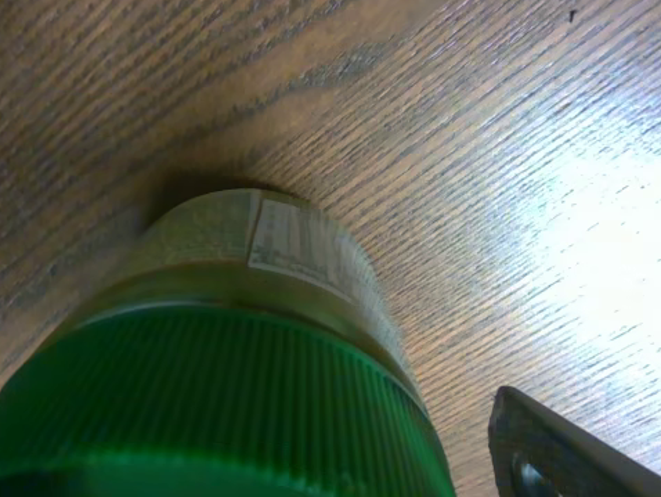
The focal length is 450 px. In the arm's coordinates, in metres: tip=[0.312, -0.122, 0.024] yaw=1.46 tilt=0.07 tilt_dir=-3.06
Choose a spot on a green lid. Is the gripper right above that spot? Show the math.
Green lid: at (185, 400)
Spot straight below the gripper: (286, 328)
Error right in the image ≈ -0.010 m
Error up in the image ≈ 0.034 m (measured parallel to the ground, though from here the point appears below the landing spot)
Image right, in the arm's axes = (cos(yaw), sin(yaw)) = (cos(1.46), sin(1.46)) = (0.111, 0.994)
Image up, in the arm's axes = (-sin(yaw), cos(yaw)) = (-0.994, 0.111)
Move = error right × image right + error up × image up = -0.010 × (0.111, 0.994) + 0.034 × (-0.994, 0.111) = (-0.035, -0.006) m
New position = tip + move = (0.312, -0.122) + (-0.035, -0.006) = (0.277, -0.128) m
Length of the move = √((-0.035)² + (-0.006)²) = 0.036 m
Lined up (within 0.02 m)? 0.036 ≥ 0.02, so no
